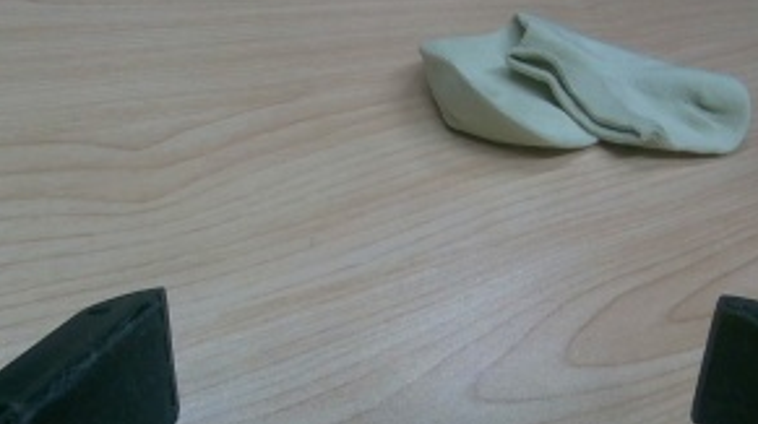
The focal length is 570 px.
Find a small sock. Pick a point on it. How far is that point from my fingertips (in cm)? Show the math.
Where the fingertips would meet: pixel (431, 334), depth ~ 11.4 cm
Small sock: pixel (644, 102), depth ~ 22.9 cm
Forward = object depth - fingertip depth = 22.9 - 11.4 = 11.5 cm
Right of the fingertips ~ 9.7 cm
Down from the fingertips ~ -8.7 cm
Straight-line distance = sqrt(forward**2 + right**2 + down**2) = sqrt(11.5**2 + 9.7**2 + (-8.7)**2) = 17.4 cm
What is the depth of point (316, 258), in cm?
15.9
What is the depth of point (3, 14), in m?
0.222
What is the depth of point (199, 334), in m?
0.138
